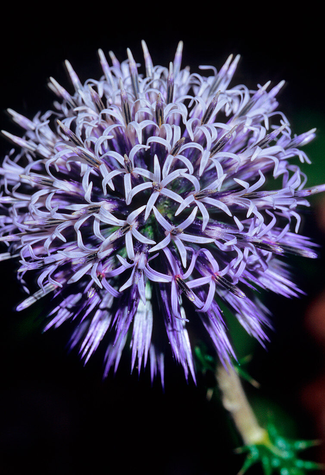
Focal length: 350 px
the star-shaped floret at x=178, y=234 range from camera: 1.8 inches
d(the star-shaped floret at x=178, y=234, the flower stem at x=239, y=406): 1.4 inches
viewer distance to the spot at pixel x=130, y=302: 2.0 inches
